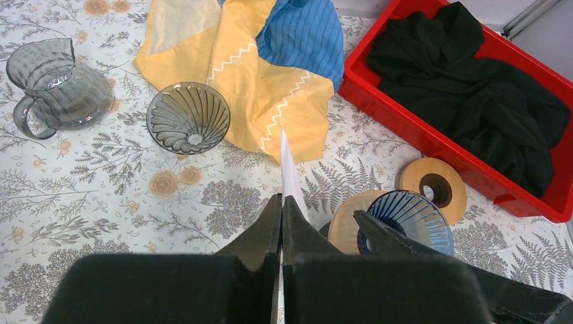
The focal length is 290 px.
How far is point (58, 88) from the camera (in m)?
0.371
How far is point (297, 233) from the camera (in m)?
0.093
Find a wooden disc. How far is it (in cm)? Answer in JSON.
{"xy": [428, 171], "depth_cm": 49.7}
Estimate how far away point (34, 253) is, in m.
0.382
